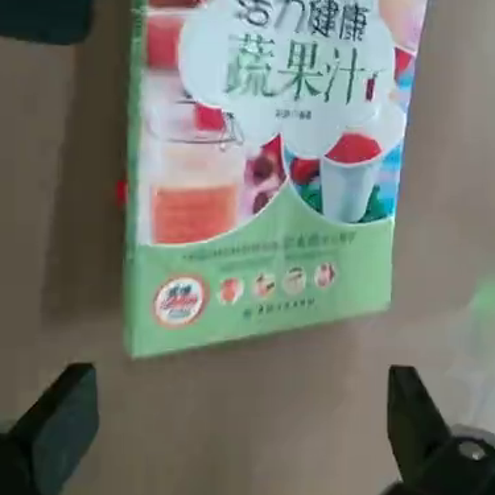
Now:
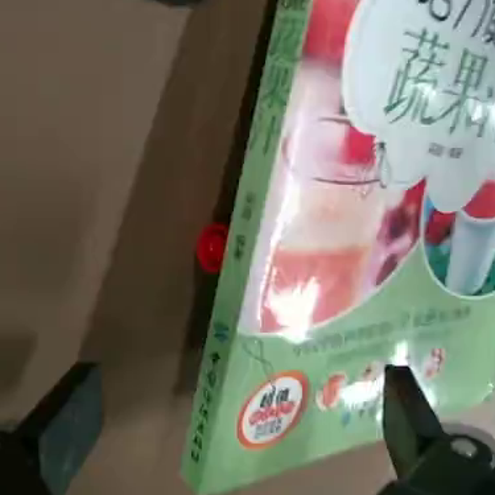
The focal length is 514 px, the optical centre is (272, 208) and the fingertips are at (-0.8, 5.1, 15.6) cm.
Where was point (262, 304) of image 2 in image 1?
[151, 225]
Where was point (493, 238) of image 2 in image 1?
[365, 178]
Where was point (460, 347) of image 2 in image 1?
[350, 264]
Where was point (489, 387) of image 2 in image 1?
[387, 298]
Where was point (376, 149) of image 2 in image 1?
[226, 118]
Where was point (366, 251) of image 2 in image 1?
[236, 189]
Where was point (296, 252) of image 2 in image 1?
[170, 189]
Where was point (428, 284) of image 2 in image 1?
[304, 213]
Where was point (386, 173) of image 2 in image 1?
[239, 134]
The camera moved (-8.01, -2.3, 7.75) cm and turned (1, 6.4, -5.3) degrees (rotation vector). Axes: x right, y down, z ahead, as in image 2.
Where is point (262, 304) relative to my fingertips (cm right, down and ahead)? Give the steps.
Same point in image 1: (151, 225)
Lens distortion: small
With the camera's turn undone = (151, 225) rotated by (-1, -6.4, 5.3) degrees = (87, 220)
Parallax in x = 87 - 262 = -175 px
Pixels from centre = 87 - 272 = -185 px
Depth = (focal length * move right - pixels from centre * move ahead) / parallax = (514 * (-8.01) - (-185) * 7.75) / (-175) = (-4117.14 - (-1433.75)) / (-175) = -2683.39 / (-175) = 15.3 cm
Right of the camera = (x - centre x) * depth / focal length = (262 - 272) * 15.3 / 514 = -0.3 cm
Down from the camera = (y - centre y) * depth / focal length = (304 - 208) * 15.3 / 514 = 2.9 cm
Offset = (right, down, depth) - fingertips = (-0.3, 2.9, 15.3) - (-0.8, 5.1, 15.6) = (0.5, -2.2, -0.3) cm
Between the fingers? no
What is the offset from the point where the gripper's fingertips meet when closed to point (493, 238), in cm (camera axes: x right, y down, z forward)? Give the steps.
Same point in image 1: (365, 178)
Lens distortion: small
With the camera's turn undone = (365, 178) rotated by (-1, -6.4, 5.3) degrees = (309, 193)
Parallax in x = 309 - 493 = -184 px
Pixels from centre = 309 - 272 = 37 px
Depth = (focal length * move right - pixels from centre * move ahead) / parallax = (514 * (-8.01) - 37 * 7.75) / (-184) = (-4117.14 - 286.75) / (-184) = -4403.89 / (-184) = 23.9 cm
Right of the camera = (x - centre x) * depth / focal length = (493 - 272) * 23.9 / 514 = 10.3 cm
Down from the camera = (y - centre y) * depth / focal length = (238 - 208) * 23.9 / 514 = 1.4 cm
Offset = (right, down, depth) - fingertips = (10.3, 1.4, 23.9) - (-0.8, 5.1, 15.6) = (11.1, -3.7, 8.3) cm
Between the fingers? no
